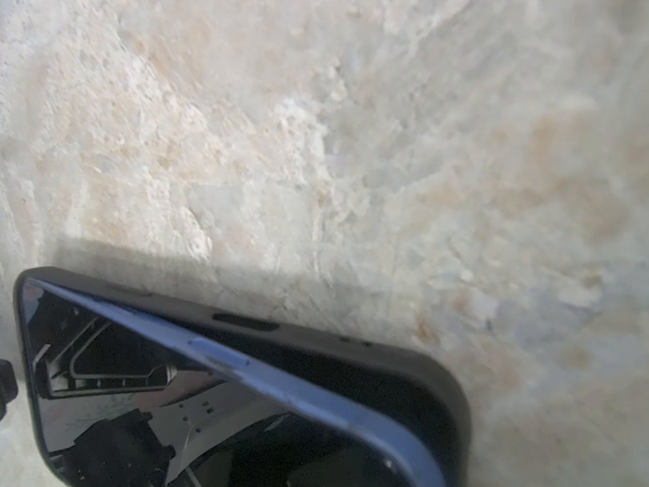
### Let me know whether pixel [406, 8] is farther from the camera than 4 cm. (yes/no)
Yes.

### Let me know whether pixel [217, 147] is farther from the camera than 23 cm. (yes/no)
No.

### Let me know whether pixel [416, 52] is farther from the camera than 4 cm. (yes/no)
Yes.

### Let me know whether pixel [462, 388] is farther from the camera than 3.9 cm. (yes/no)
Yes.

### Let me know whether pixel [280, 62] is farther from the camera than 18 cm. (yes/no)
No.

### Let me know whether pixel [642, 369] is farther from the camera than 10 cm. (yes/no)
No.

